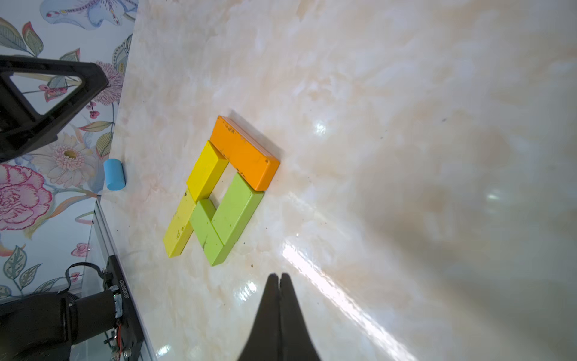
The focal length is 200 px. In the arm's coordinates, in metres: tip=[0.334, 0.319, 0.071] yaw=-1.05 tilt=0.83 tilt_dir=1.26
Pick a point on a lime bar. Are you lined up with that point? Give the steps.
Lime bar: pixel (208, 233)
Spot straight below the gripper: (333, 260)
Offset right in the image ≈ -0.128 m
Offset up in the image ≈ 0.008 m
Image right, in the arm's axes = (cos(yaw), sin(yaw)) = (cos(-1.05), sin(-1.05)) = (0.498, -0.867)
Image up, in the arm's axes = (-sin(yaw), cos(yaw)) = (0.867, 0.498)
Move = offset right × image right + offset up × image up = -0.128 × (0.498, -0.867) + 0.008 × (0.867, 0.498) = (-0.057, 0.115) m
New position = tip + move = (0.334, 0.319) + (-0.057, 0.115) = (0.277, 0.434) m
Length of the move = √((-0.057)² + 0.115²) = 0.128 m
Lined up (within 0.02 m)? 0.128 ≥ 0.02, so no
